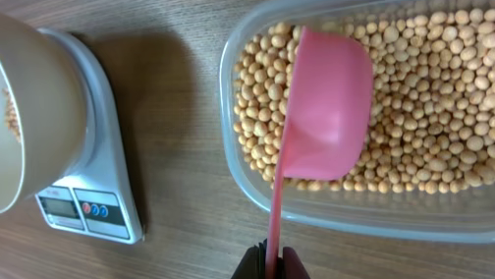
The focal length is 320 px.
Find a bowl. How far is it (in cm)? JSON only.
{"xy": [14, 62], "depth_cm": 20.9}
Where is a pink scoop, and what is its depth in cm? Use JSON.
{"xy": [328, 110], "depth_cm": 13.0}
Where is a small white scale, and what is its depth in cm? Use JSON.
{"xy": [85, 201], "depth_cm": 33.7}
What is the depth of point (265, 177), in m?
0.183
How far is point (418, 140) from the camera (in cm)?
17.0
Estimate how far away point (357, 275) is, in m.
0.245
